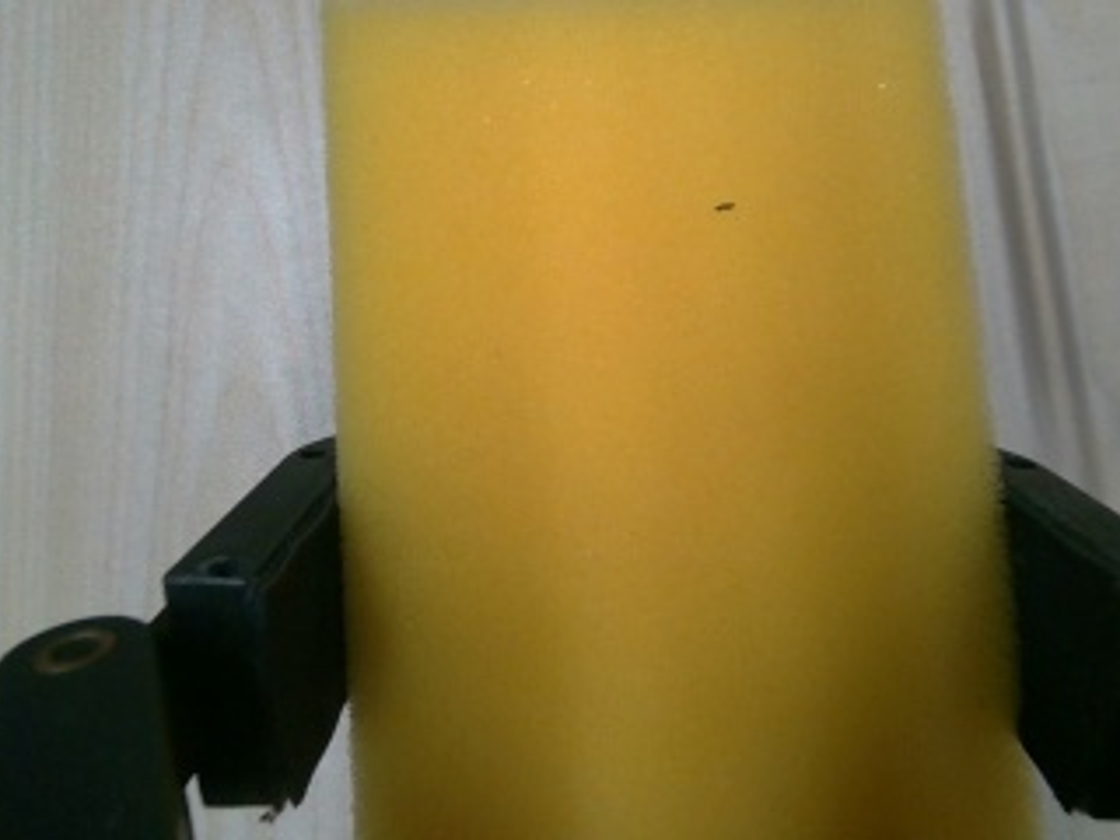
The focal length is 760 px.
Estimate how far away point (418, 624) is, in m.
0.07
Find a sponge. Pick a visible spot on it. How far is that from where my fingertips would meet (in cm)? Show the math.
Where the fingertips would meet: at (635, 478), depth ~ 11.2 cm
Sponge: at (659, 351), depth ~ 6.7 cm
Ahead = object depth - fingertip depth = 6.7 - 11.2 = -4.5 cm
Right of the fingertips ~ -0.1 cm
Down from the fingertips ~ -1.4 cm
Total distance = sqrt(ahead**2 + right**2 + down**2) = sqrt((-4.5)**2 + (-0.1)**2 + (-1.4)**2) = 4.7 cm
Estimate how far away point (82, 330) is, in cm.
14.5
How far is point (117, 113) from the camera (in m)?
0.15
